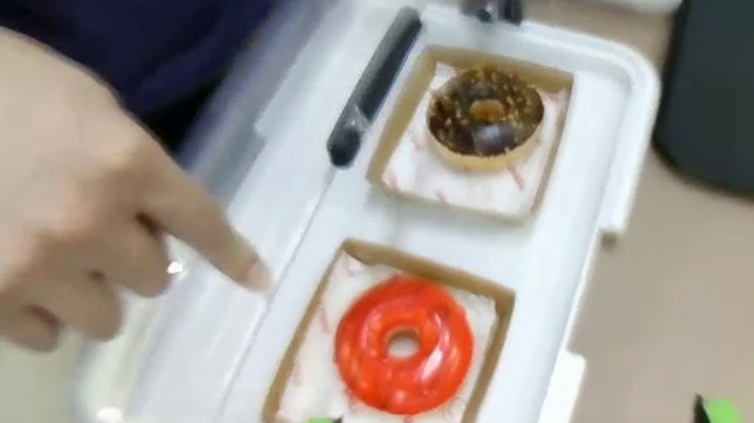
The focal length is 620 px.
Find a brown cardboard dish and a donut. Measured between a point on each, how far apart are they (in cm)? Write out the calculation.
Brown cardboard dish: at (550, 79), depth ≈ 50.3 cm
Donut: at (420, 380), depth ≈ 37.9 cm
Offset across the image ≈ 23.9 cm
Depth offset = 50.3 − 37.9 = 12.4 cm
Distance = √(offset across the image² + depth offset²) = √(23.9² + 12.4²) = 26.9 cm
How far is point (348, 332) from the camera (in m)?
0.394
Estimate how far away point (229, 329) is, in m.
0.437
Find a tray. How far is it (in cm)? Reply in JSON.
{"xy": [171, 396], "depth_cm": 41.3}
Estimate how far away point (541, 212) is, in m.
0.468
